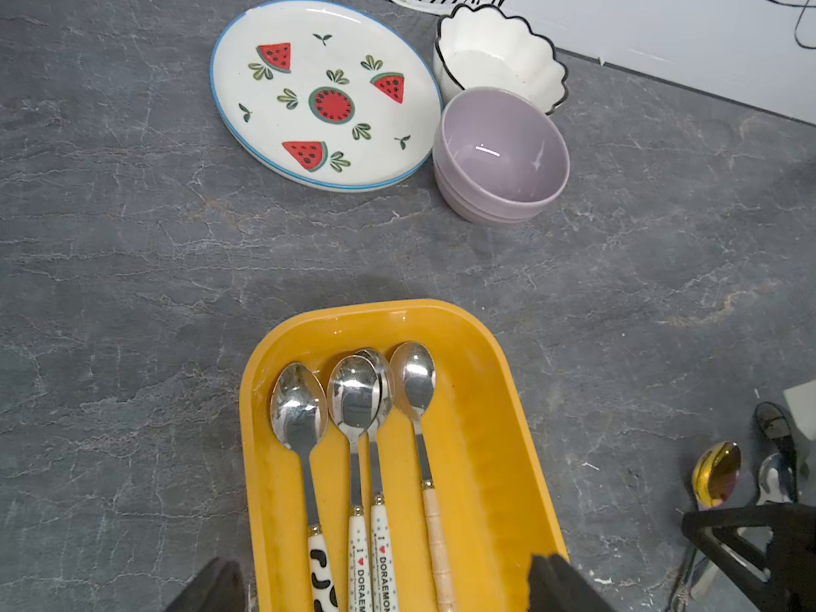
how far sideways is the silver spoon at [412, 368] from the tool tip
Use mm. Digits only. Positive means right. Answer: 20
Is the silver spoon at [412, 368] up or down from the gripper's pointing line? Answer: down
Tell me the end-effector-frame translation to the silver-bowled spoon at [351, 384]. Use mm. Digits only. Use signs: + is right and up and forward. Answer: [-22, -80, 187]
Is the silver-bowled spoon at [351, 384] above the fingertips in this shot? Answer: yes
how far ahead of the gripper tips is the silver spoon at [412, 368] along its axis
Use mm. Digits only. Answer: 201
